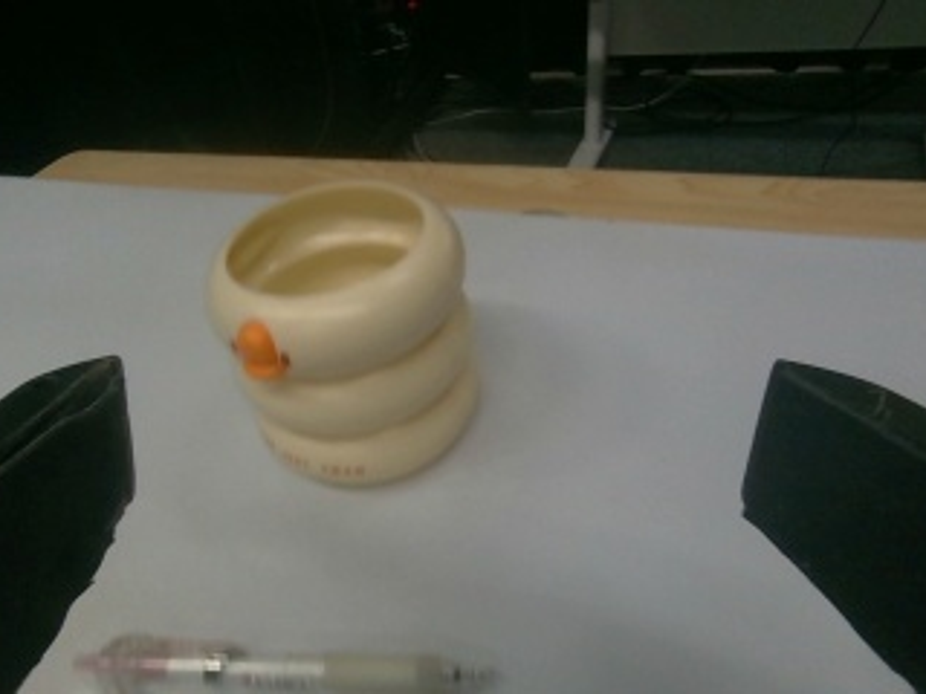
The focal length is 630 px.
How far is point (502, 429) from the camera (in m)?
0.281
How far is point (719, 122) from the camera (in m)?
1.713
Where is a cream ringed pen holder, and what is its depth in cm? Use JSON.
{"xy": [340, 313], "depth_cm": 21.2}
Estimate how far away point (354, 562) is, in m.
0.246
